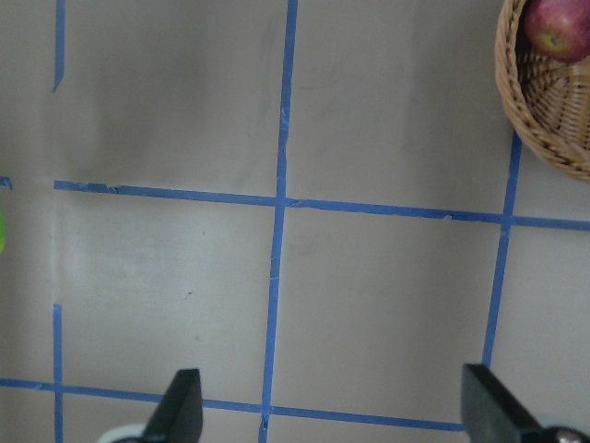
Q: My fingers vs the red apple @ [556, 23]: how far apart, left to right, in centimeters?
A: Right: 19.7cm.
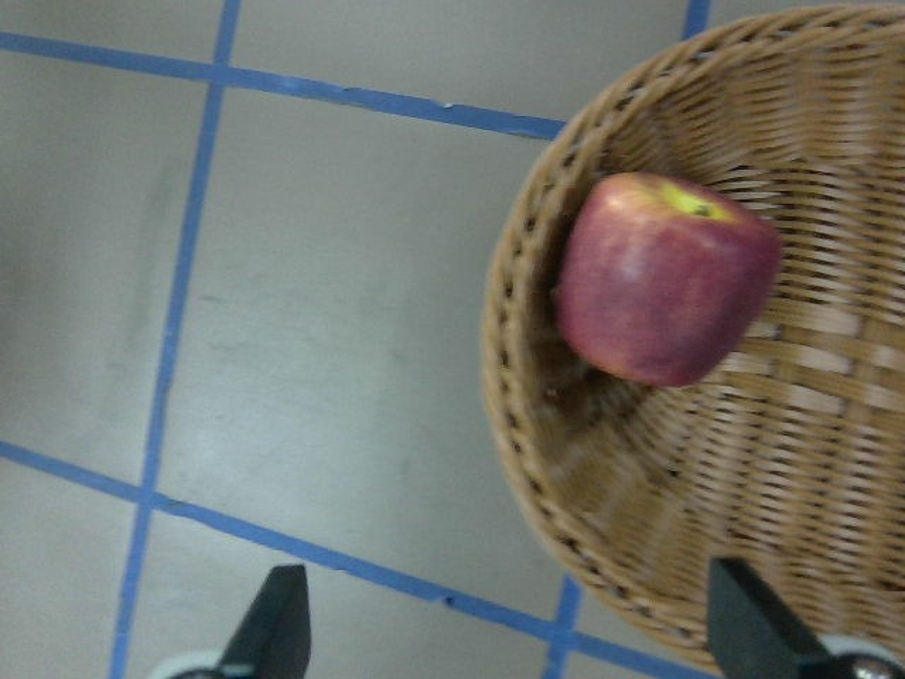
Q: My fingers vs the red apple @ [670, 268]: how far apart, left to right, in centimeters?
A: Right: 6.0cm.
